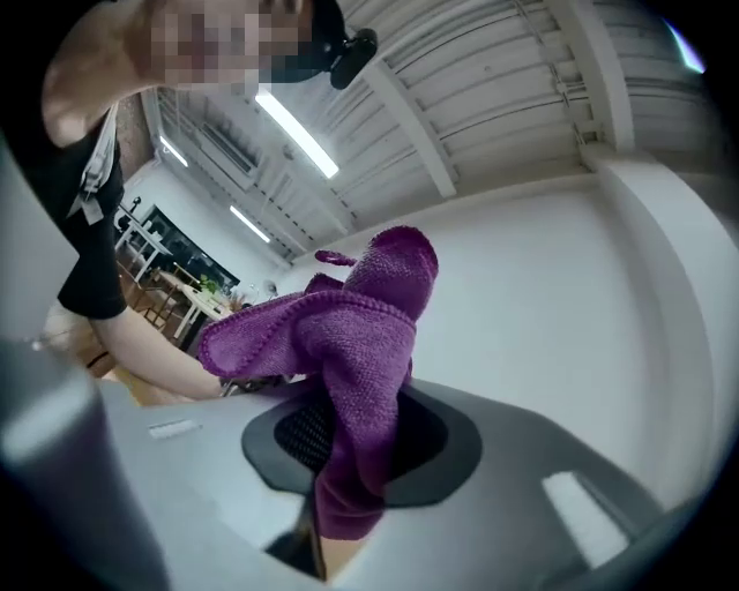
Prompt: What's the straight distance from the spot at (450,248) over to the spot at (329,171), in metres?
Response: 1.314 metres

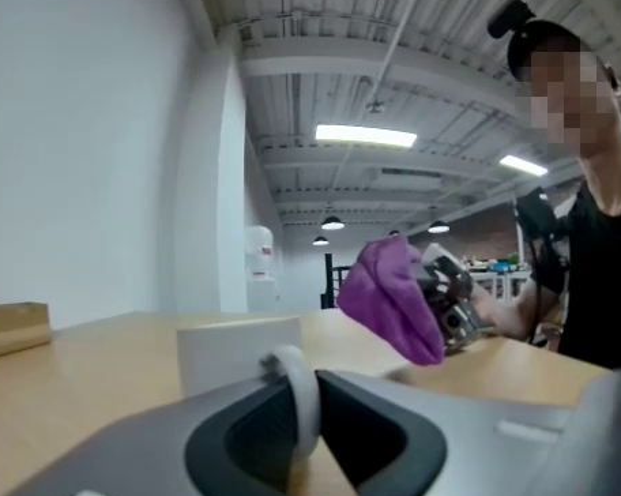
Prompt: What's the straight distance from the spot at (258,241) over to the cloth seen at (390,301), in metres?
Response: 1.584 metres

